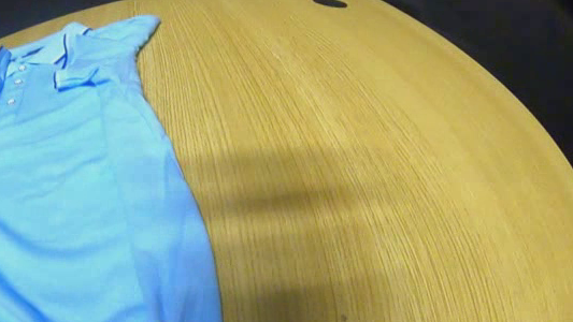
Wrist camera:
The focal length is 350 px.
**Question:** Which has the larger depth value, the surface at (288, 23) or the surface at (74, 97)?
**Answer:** From the camera's viewpoint, the farther of the surface at (288, 23) and the surface at (74, 97) is the surface at (288, 23).

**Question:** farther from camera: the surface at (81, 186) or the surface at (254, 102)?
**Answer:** Of the surface at (81, 186) and the surface at (254, 102), the more remote from the camera is the surface at (254, 102).

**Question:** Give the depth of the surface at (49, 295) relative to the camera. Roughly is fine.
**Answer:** The picture puts the surface at (49, 295) at a depth of 0.14 metres.

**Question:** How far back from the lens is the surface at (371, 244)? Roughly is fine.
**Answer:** The surface at (371, 244) lies at roughly 0.20 metres from the camera.

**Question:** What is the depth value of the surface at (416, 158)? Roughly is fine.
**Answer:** The camera depth at the surface at (416, 158) is 0.25 metres.

